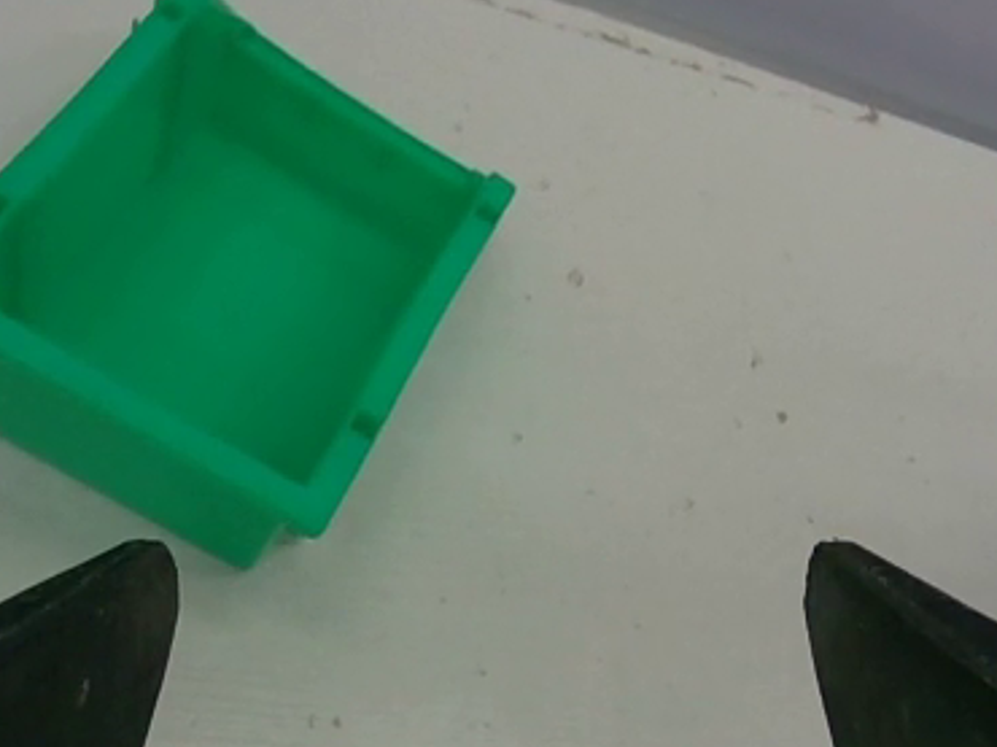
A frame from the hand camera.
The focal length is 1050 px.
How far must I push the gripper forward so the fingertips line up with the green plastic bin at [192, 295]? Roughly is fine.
21 cm
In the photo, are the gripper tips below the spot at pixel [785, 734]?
No
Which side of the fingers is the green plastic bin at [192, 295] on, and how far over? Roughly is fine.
Left: 11 cm
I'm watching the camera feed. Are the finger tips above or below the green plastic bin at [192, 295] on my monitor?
Below
